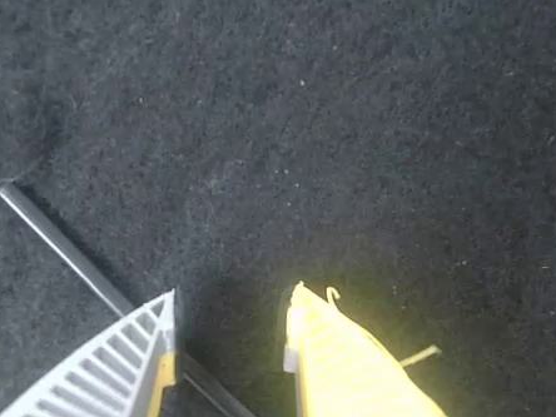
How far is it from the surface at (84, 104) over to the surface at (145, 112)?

~1.4 cm

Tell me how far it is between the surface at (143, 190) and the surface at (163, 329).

~3.4 cm

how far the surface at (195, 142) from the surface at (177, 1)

~3.2 cm

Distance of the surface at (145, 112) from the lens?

~13.0 cm

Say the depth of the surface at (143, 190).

~13.0 cm

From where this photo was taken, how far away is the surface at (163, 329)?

~11.3 cm

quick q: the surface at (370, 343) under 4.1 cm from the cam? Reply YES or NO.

NO

